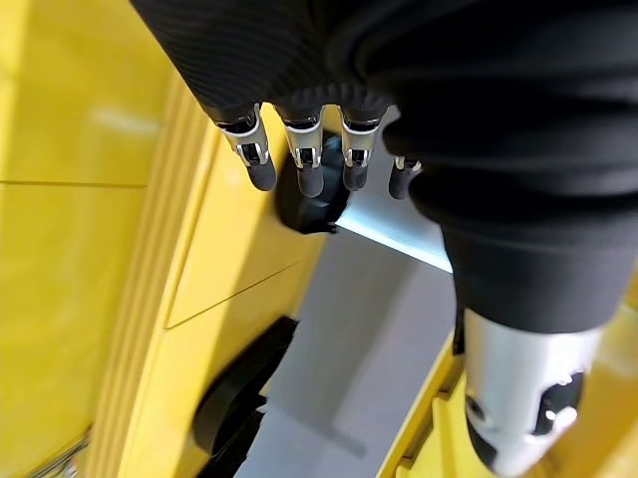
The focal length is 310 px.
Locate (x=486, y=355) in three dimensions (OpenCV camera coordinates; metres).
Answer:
(0.037, 0.022, 0.071)

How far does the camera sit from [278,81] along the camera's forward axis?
83 mm

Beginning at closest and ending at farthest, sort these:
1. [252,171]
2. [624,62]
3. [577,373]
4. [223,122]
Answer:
1. [624,62]
2. [577,373]
3. [223,122]
4. [252,171]

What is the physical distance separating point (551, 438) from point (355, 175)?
15.2 cm

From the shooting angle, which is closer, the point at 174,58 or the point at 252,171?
the point at 174,58

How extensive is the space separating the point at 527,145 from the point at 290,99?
0.063 m

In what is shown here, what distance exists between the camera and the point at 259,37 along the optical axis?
0.239 ft

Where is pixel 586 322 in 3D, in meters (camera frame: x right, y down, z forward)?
(0.049, 0.012, 0.059)

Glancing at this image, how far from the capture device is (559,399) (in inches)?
2.65

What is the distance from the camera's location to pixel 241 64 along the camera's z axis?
8.0 centimetres

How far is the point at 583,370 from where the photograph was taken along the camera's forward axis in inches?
2.58

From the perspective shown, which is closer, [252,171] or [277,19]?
[277,19]

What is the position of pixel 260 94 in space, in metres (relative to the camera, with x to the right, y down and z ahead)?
(-0.018, -0.046, 0.088)

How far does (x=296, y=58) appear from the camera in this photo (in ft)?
0.252

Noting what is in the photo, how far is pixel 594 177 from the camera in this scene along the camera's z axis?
0.049 meters

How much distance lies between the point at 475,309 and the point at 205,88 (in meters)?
0.092

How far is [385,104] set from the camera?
0.313 ft

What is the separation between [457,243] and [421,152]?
0.020 metres

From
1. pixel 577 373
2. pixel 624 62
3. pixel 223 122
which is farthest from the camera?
pixel 223 122

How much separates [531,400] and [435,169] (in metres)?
0.054

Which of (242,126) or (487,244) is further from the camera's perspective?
(242,126)

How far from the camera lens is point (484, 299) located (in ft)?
0.219
